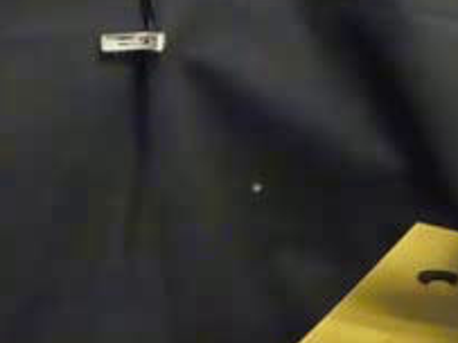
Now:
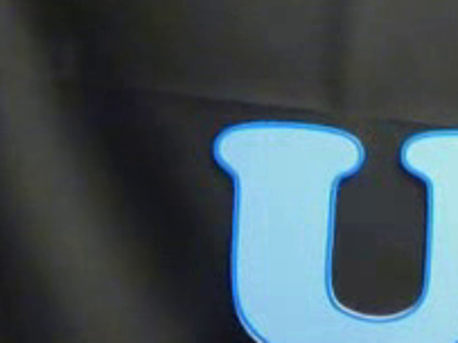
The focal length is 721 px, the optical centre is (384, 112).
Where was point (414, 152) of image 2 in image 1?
out of view
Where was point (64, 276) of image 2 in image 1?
out of view
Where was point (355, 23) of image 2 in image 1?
out of view
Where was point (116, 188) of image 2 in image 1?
out of view
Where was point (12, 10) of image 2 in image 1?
out of view
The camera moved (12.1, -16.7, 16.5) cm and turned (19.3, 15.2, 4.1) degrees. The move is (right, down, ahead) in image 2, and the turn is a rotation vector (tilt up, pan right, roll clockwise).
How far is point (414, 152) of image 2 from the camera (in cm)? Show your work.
Same point in image 1: out of view, so can't triangulate
Estimated depth ≈ 76.4 cm
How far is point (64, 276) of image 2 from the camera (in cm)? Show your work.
Same point in image 1: out of view, so can't triangulate
Estimated depth ≈ 74.4 cm
